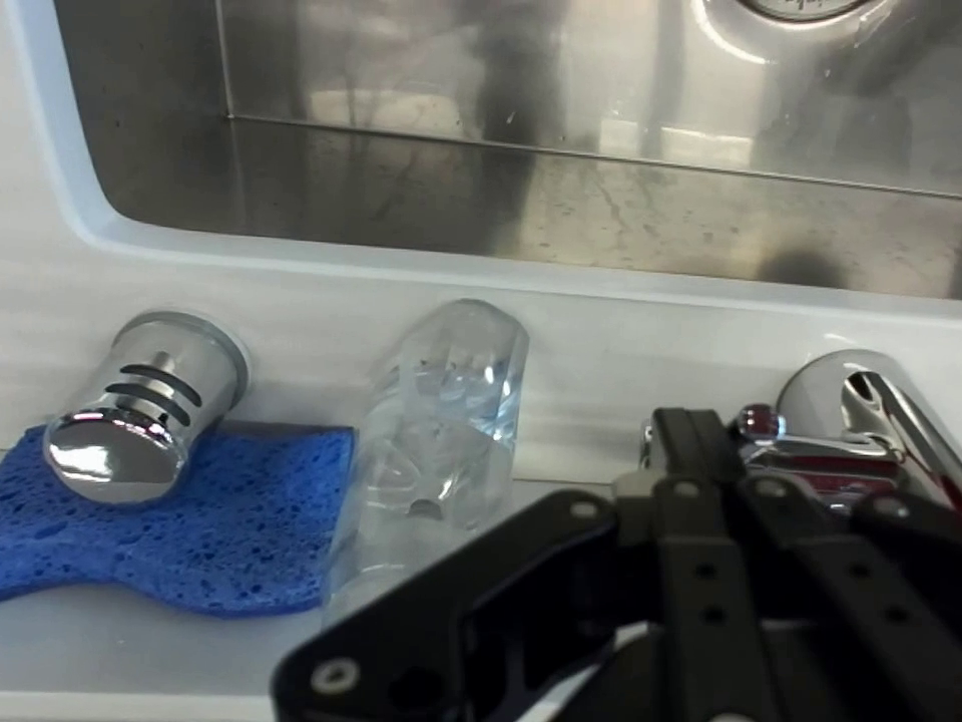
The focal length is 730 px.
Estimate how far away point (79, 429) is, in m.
0.216
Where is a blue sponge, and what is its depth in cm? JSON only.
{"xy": [244, 522], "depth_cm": 23.9}
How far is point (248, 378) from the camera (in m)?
0.271
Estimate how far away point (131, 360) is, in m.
0.235
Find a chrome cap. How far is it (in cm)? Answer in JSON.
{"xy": [146, 407], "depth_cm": 22.1}
